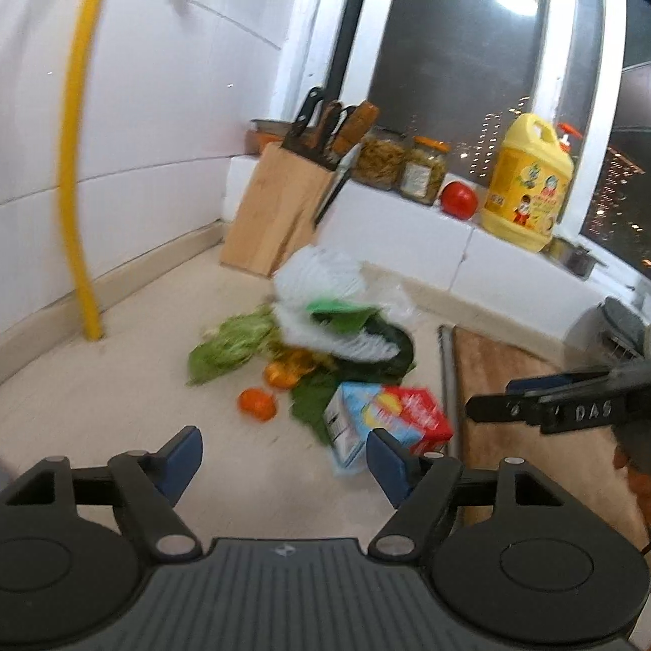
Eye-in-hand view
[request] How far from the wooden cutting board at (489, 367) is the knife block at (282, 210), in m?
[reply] Best guess: 0.376 m.
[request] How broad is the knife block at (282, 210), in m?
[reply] 0.122 m
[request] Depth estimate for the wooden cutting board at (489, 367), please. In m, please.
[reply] I'd say 0.463 m.
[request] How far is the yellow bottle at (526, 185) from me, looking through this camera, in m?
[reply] Depth: 0.469 m.
